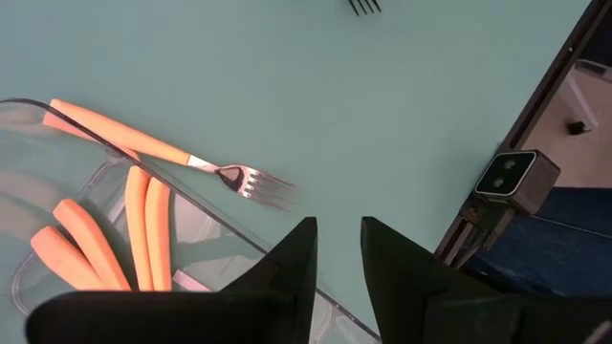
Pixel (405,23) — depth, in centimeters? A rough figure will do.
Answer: 28cm or so.
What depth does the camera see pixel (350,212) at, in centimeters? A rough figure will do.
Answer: Pixel (350,212) sits about 27cm away.
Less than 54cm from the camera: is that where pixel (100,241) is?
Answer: Yes
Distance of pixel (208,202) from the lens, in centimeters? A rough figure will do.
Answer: About 25cm from the camera.
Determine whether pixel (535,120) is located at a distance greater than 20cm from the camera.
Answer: Yes
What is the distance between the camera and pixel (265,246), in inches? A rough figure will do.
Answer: 10in or so.
